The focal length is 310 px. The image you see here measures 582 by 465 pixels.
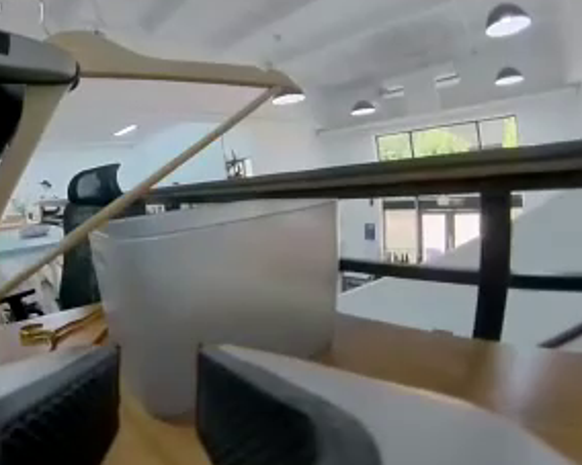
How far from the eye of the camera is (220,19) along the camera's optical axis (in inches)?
162.99

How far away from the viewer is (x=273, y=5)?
4.099 m

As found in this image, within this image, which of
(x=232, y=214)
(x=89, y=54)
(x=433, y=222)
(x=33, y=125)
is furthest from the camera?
(x=433, y=222)

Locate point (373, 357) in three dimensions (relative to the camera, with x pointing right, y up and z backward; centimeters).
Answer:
(13.4, -19.0, -49.7)

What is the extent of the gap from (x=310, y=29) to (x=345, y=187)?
5.155 metres

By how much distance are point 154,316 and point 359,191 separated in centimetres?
56.2

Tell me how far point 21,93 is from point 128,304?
241 millimetres

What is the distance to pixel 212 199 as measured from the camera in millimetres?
1054

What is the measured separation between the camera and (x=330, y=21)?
4616mm

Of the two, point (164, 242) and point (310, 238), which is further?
point (310, 238)

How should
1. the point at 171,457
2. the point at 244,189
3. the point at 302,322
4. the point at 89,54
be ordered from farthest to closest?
the point at 244,189, the point at 302,322, the point at 171,457, the point at 89,54

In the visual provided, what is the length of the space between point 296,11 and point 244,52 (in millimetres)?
1348

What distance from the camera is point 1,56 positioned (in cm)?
12.1

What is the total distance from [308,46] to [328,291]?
5.870m

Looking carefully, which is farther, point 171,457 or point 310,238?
point 310,238

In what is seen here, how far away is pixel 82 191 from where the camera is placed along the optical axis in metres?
1.115

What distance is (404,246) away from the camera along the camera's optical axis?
7911 mm

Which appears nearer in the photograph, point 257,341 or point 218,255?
point 218,255

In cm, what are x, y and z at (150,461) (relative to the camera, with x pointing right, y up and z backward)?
(-12.3, -25.2, -27.2)

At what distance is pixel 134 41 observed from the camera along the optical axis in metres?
3.775

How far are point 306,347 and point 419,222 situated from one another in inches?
312.77

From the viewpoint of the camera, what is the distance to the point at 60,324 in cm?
54.2

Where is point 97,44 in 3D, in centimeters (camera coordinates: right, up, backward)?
(-15.3, 16.3, -19.4)
